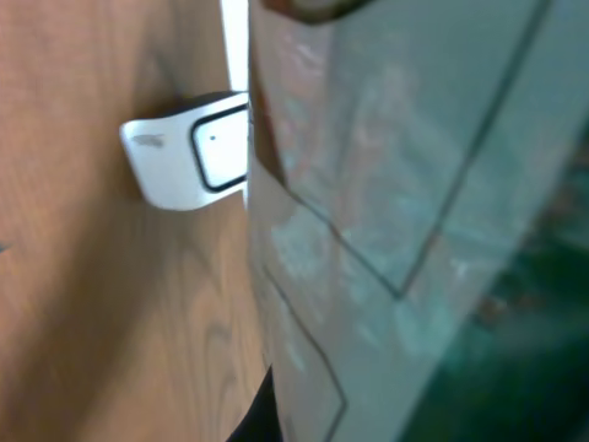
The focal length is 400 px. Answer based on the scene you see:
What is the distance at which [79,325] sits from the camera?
1.191 ft

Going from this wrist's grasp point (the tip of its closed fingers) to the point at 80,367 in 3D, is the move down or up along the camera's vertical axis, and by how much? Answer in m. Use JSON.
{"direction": "down", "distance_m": 0.101}

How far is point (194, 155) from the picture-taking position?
1.159ft

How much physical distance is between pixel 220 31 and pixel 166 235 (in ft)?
0.753

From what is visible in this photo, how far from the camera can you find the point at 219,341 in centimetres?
53.1

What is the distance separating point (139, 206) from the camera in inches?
15.50

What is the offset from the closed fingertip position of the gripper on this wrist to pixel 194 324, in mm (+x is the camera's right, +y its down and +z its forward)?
(-123, 91, 390)

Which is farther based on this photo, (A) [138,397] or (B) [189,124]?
(A) [138,397]

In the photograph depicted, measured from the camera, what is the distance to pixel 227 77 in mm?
459

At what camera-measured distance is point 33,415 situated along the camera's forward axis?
13.55 inches

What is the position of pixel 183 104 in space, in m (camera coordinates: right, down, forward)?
(-0.111, -0.117, 0.402)

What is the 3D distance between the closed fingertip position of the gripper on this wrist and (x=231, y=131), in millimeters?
303

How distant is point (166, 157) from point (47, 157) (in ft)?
0.293

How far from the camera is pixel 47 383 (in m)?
0.348

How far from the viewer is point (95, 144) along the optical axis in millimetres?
346

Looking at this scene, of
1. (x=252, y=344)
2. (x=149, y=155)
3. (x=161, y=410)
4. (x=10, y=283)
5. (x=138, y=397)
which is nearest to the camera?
(x=10, y=283)

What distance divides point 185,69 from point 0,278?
9.82 inches

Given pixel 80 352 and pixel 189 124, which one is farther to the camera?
pixel 80 352

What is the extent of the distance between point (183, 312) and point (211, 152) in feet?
0.674

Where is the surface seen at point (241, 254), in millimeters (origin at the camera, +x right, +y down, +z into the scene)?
(-71, 45, 535)

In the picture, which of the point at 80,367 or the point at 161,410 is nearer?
the point at 80,367

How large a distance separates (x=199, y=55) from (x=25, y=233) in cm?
23.9

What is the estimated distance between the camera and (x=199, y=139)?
0.351m

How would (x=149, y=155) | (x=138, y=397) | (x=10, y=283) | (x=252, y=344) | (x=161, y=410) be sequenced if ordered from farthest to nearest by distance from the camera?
(x=252, y=344) > (x=161, y=410) > (x=138, y=397) > (x=149, y=155) > (x=10, y=283)

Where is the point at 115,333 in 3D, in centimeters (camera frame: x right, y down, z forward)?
(-17.6, 11.1, 39.7)

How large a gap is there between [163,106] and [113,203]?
10.7cm
